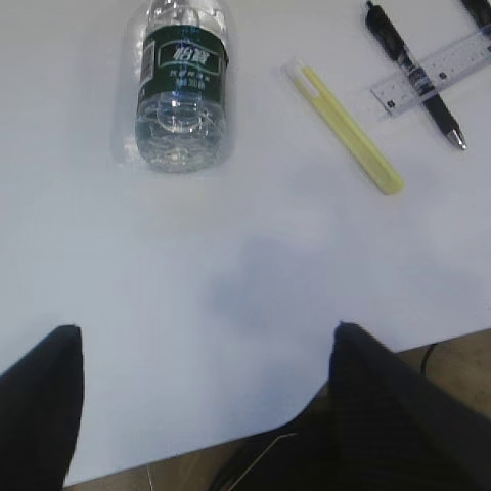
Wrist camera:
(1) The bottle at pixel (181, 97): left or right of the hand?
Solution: left
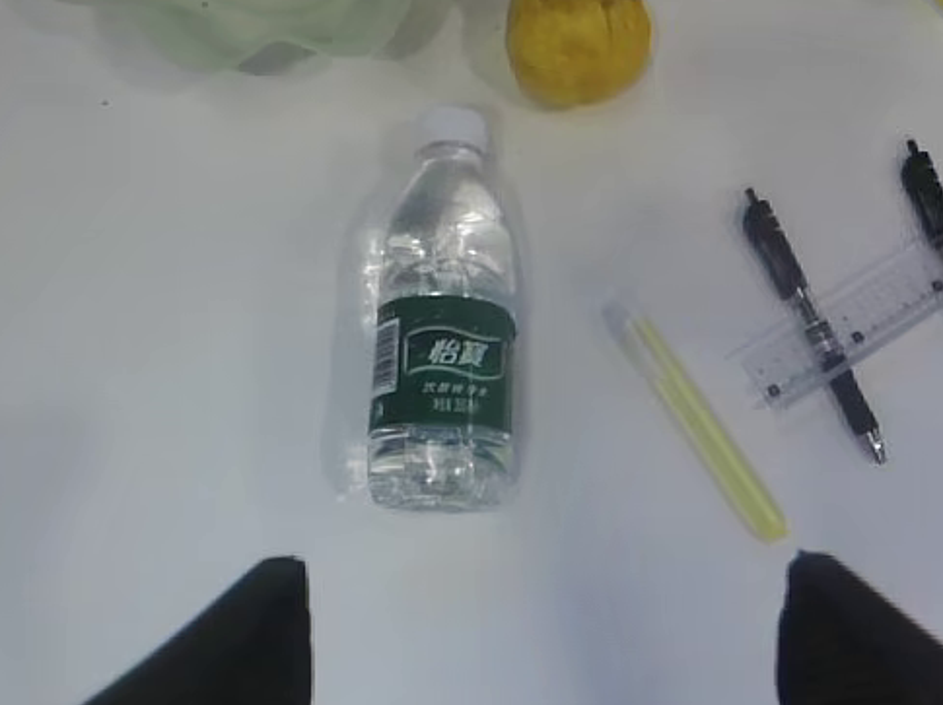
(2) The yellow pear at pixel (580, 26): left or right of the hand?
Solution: right
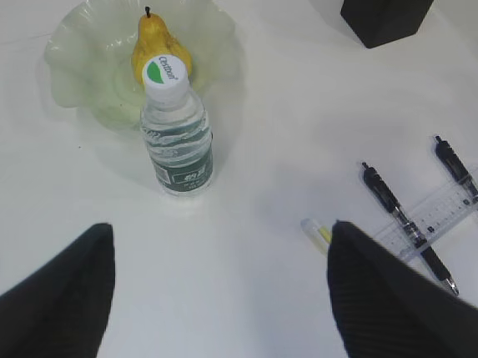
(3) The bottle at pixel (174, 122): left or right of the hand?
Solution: left
